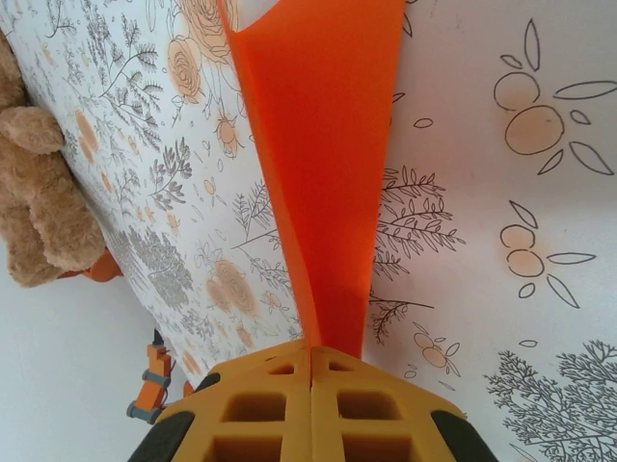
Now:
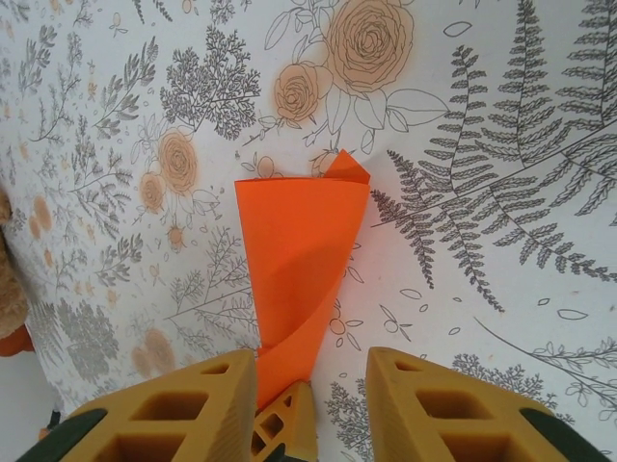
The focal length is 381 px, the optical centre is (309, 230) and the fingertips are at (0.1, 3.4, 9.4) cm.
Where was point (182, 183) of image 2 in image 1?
[222, 41]
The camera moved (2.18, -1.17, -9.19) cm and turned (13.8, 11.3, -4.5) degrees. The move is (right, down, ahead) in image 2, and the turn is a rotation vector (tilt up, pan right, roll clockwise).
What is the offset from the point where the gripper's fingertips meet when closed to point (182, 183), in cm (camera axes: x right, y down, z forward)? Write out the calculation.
In image 1: (222, 41)
Lens distortion: small
With the camera's turn undone = (222, 41) rotated by (-13.8, -11.3, 4.5) degrees = (161, 129)
Parallax in y = 129 - 183 = -54 px
Pixels from centre = 129 - 230 = -101 px
Depth = (focal length * move down - pixels from centre * move ahead) / parallax = (381 * (-1.17) - (-101) * (-9.19)) / (-54) = (-445.77 - 928.19) / (-54) = -1373.96 / (-54) = 25.4 cm
Right of the camera = (x - centre x) * depth / focal length = (182 - 309) * 25.4 / 381 = -8.5 cm
Down from the camera = (y - centre y) * depth / focal length = (183 - 230) * 25.4 / 381 = -3.1 cm
Offset = (right, down, depth) - fingertips = (-8.5, -3.1, 25.4) - (0.1, 3.4, 9.4) = (-8.6, -6.5, 16.0) cm
Between the fingers? no
